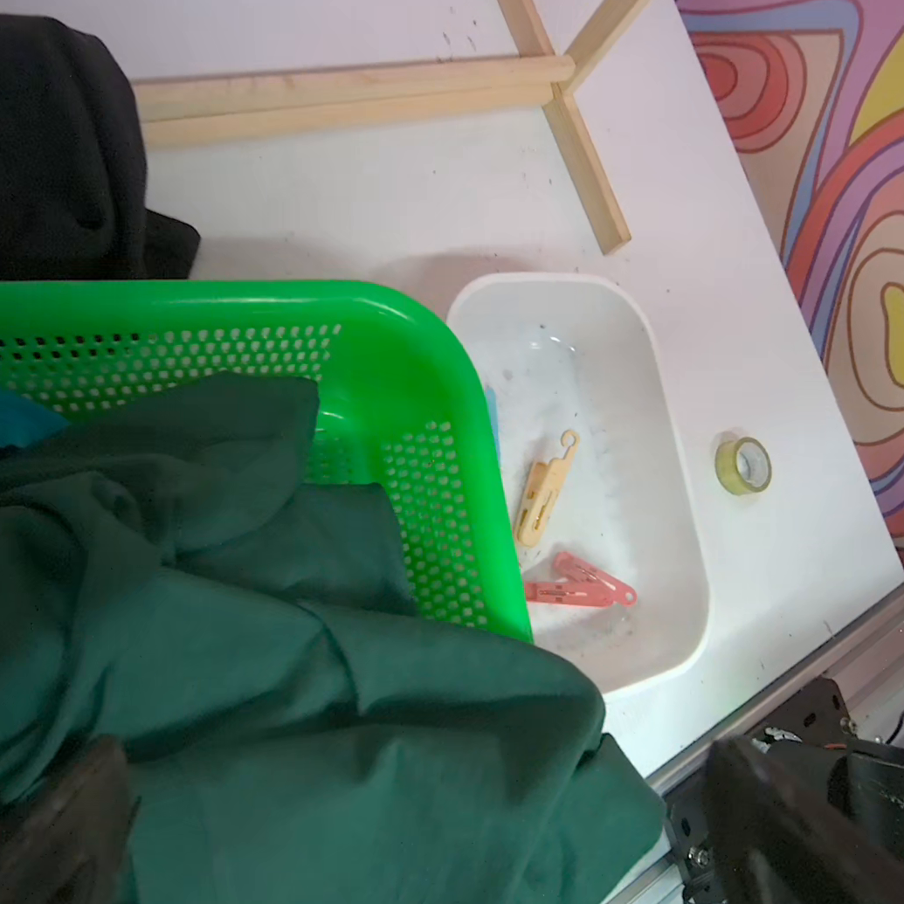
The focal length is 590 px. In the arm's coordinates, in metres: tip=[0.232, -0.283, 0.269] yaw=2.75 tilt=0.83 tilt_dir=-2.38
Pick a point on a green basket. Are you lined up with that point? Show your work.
Green basket: at (440, 357)
Going straight down, the gripper lands at: (251, 676)
Gap right in the picture ≈ 0.087 m
Gap up in the picture ≈ 0.143 m
Picture right, in the arm's axes = (cos(yaw), sin(yaw)) = (cos(2.75), sin(2.75)) = (-0.924, 0.382)
Picture up, in the arm's axes = (-sin(yaw), cos(yaw)) = (-0.382, -0.924)
Move = gap right × picture right + gap up × picture up = 0.087 × (-0.924, 0.382) + 0.143 × (-0.382, -0.924) = (-0.135, -0.099) m
Target = tip + move = (0.232, -0.283) + (-0.135, -0.099) = (0.097, -0.382) m
Distance to move = √((-0.135)² + (-0.099)²) = 0.167 m
Lined up (within 0.02 m)? 0.167 ≥ 0.02, so no
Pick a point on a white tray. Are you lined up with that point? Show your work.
White tray: at (685, 558)
Going straight down, the gripper lands at: (251, 676)
Gap right in the picture ≈ 0.284 m
Gap up in the picture ≈ 0.054 m
Picture right, in the arm's axes = (cos(yaw), sin(yaw)) = (cos(2.75), sin(2.75)) = (-0.924, 0.382)
Picture up, in the arm's axes = (-sin(yaw), cos(yaw)) = (-0.382, -0.924)
Move = gap right × picture right + gap up × picture up = 0.284 × (-0.924, 0.382) + 0.054 × (-0.382, -0.924) = (-0.283, 0.059) m
Target = tip + move = (0.232, -0.283) + (-0.283, 0.059) = (-0.051, -0.224) m
Distance to move = √((-0.283)² + 0.059²) = 0.289 m
Lined up (within 0.02 m)? 0.289 ≥ 0.02, so no
